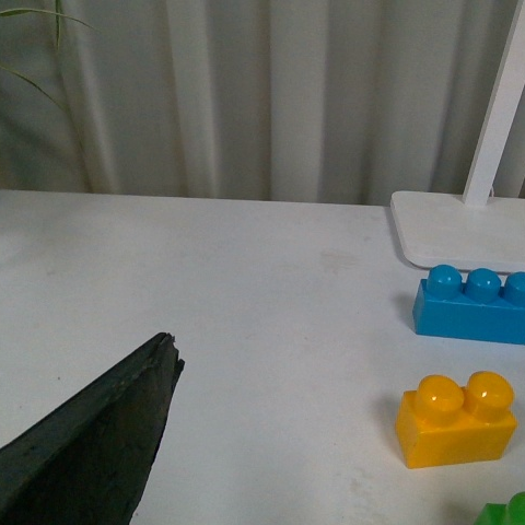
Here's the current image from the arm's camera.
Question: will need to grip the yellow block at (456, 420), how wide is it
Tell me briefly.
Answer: From the image, the width of the yellow block at (456, 420) is estimated at 7.2 centimeters.

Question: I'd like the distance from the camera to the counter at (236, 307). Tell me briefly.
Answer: In this image, the depth of the counter at (236, 307) is roughly 40.0 centimeters.

